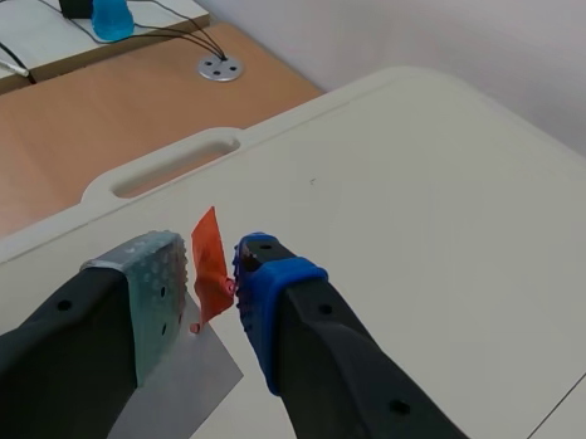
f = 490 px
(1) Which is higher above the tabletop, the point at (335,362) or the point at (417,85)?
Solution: point at (335,362)
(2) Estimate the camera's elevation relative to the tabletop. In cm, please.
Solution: 24.7
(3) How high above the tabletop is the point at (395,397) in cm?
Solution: 18.2
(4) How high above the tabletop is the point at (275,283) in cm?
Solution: 16.3
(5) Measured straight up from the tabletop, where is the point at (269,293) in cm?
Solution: 16.2
